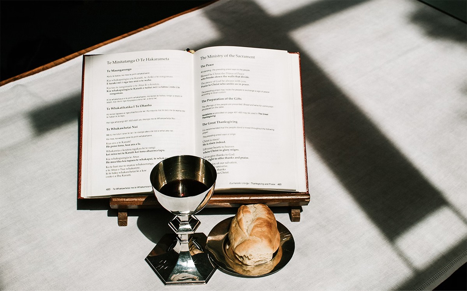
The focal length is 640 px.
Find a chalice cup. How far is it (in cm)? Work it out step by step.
Pixel: (183, 203)
Opposite edges: (181, 283), (184, 155)
Size in the image = √((184 − 181)² + (283 − 155)²) = 128 px
Real size ≈ 16.7 cm
Depth = focal length × real size ÷ size in the image = 640 × 16.7 ÷ 128 = 83.5 cm
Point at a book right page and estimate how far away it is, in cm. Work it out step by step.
Pixel: (250, 117)
Opposite edges: (231, 46), (269, 190)
Size in the image = √((269 − 231)² + (190 − 46)²) = 149 px
Real size ≈ 21.2 cm
Depth = focal length × real size ÷ size in the image = 640 × 21.2 ÷ 149 = 91.1 cm
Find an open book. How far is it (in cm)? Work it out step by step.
Pixel: (192, 117)
Opposite edges: (82, 119), (302, 115)
Size in the image = √((302 − 82)² + (119 − 115)²) = 220 px
Real size ≈ 31.6 cm
Depth = focal length × real size ÷ size in the image = 640 × 31.6 ÷ 220 = 91.9 cm
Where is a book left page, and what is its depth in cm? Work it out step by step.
Pixel: (133, 119)
Opposite edges: (101, 196), (163, 50)
Size in the image = √((163 − 101)² + (196 − 50)²) = 159 px
Real size ≈ 22.6 cm
Depth = focal length × real size ÷ size in the image = 640 × 22.6 ÷ 159 = 91.0 cm
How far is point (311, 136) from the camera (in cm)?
102.0
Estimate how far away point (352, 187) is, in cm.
94.5
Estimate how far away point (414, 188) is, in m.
0.95
